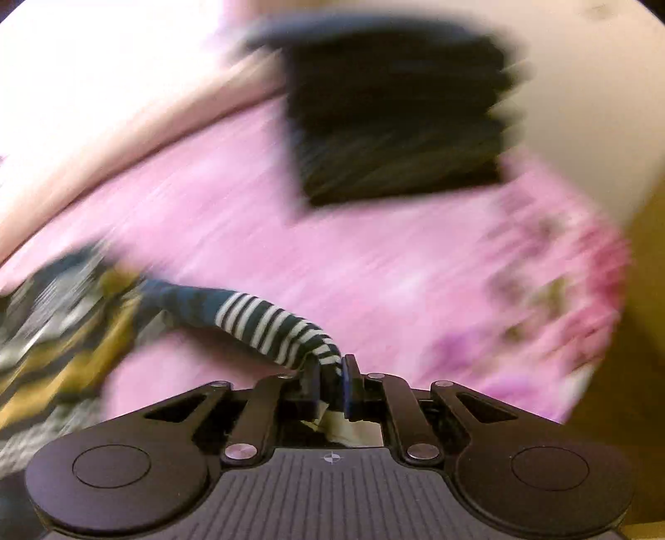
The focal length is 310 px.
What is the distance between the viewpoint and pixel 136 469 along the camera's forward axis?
0.04 m

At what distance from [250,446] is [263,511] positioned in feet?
0.05

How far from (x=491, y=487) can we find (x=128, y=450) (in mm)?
75

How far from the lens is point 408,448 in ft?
0.18

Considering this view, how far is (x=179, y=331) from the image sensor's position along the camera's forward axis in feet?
0.91

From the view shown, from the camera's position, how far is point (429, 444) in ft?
0.18

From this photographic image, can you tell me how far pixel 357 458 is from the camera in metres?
0.06

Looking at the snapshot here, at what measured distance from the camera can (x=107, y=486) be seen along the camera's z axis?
3.7cm

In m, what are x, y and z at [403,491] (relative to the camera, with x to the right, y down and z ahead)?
(0.014, 0.038, 0.046)

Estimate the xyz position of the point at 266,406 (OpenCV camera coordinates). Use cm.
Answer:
(-1.6, 3.1, 7.2)

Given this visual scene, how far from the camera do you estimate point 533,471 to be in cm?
4.4

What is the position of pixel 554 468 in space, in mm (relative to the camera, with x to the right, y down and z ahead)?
(47, 39, 43)

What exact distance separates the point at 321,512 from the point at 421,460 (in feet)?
0.07

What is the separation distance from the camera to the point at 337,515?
4.1cm

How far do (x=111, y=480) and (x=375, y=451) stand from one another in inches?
2.17

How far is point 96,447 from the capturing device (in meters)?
0.05
